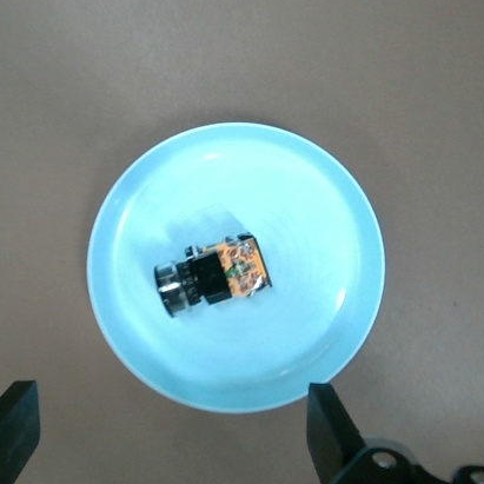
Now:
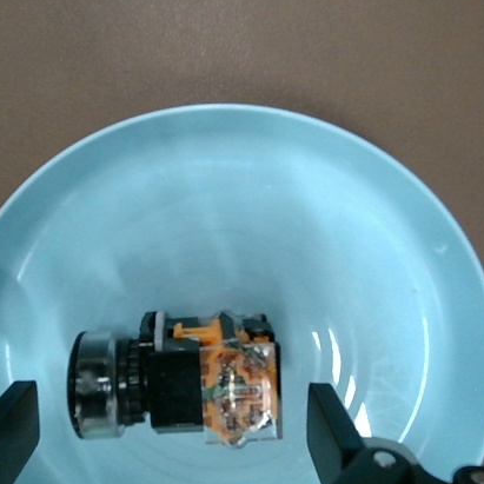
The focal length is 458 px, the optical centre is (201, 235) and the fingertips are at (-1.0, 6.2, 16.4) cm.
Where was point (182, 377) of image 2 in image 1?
[212, 267]
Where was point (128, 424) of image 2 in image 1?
[193, 303]
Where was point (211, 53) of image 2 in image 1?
[180, 104]
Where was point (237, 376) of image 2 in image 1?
[240, 260]
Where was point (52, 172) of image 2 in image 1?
[117, 191]
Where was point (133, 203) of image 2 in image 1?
[164, 192]
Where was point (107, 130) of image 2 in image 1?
[140, 160]
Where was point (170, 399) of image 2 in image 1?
[209, 280]
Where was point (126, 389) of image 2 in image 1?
[187, 284]
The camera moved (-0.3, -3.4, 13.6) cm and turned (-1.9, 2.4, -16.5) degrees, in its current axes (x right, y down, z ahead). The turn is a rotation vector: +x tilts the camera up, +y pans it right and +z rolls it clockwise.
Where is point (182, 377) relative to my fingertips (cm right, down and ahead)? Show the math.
In image 1: (212, 267)
Lens distortion: small
Without the rotation = (212, 267) rotated by (1.9, -2.4, 16.5) degrees = (186, 251)
Parallax in y = 251 − 377 = -126 px
Pixels from centre = 251 − 235 = 16 px
Depth = (focal length × move down − pixels from centre × move ahead) ÷ parallax = (458 × (-3.4) − 16 × 13.6) ÷ (-126) = (-1557.2 − 217.6) ÷ (-126) = -1774.8 ÷ (-126) = 14.1 cm
Right of the camera = (x − centre x) × depth ÷ focal length = (182 − 201) × 14.1 ÷ 458 = -0.6 cm
Down from the camera = (y − centre y) × depth ÷ focal length = (377 − 235) × 14.1 ÷ 458 = 4.4 cm
Offset = (right, down, depth) − fingertips = (-0.6, 4.4, 14.1) − (-1.0, 6.2, 16.4) = (0.4, -1.8, -2.3) cm
Between the fingers? no
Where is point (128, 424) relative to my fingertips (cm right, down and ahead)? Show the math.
In image 1: (193, 303)
Lens distortion: small
Without the rotation = (193, 303) rotated by (1.9, -2.4, 16.5) degrees = (157, 280)
Parallax in y = 280 − 424 = -144 px
Pixels from centre = 280 − 235 = 45 px
Depth = (focal length × move down − pixels from centre × move ahead) ÷ parallax = (458 × (-3.4) − 45 × 13.6) ÷ (-144) = (-1557.2 − 612) ÷ (-144) = -2169.2 ÷ (-144) = 15.1 cm
Right of the camera = (x − centre x) × depth ÷ focal length = (128 − 201) × 15.1 ÷ 458 = -2.4 cm
Down from the camera = (y − centre y) × depth ÷ focal length = (424 − 235) × 15.1 ÷ 458 = 6.2 cm
Offset = (right, down, depth) − fingertips = (-2.4, 6.2, 15.1) − (-1.0, 6.2, 16.4) = (-1.4, 0.0, -1.3) cm
Between the fingers? yes
